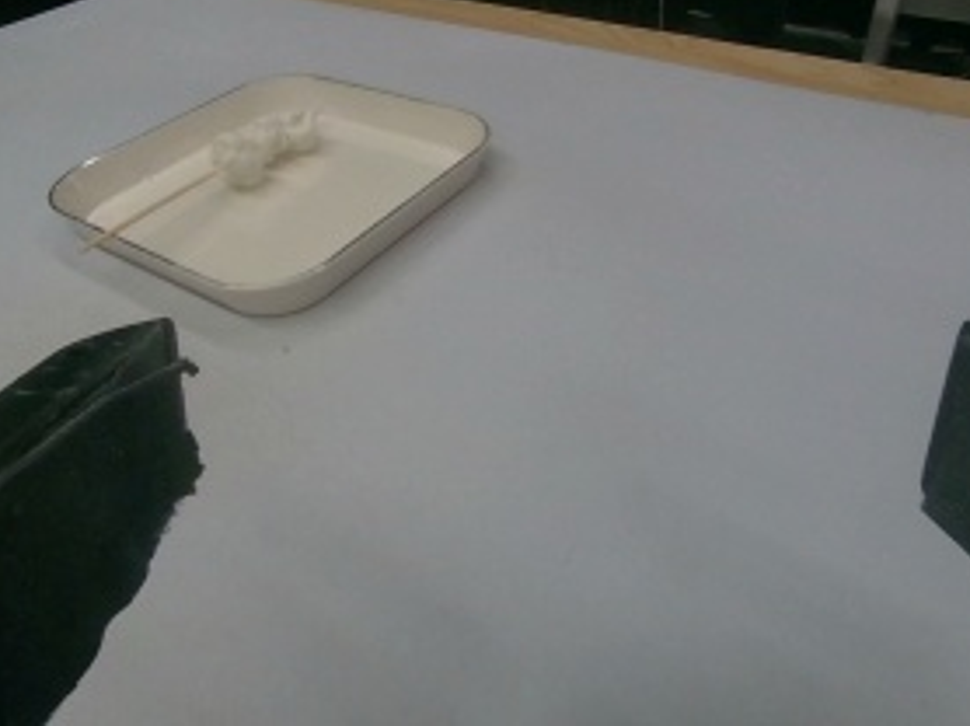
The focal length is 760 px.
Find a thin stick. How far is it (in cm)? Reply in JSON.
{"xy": [214, 176], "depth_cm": 35.4}
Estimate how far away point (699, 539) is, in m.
0.190
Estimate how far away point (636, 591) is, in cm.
18.1
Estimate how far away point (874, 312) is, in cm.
25.1
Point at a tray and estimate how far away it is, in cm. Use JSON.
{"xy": [263, 246], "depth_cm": 30.4}
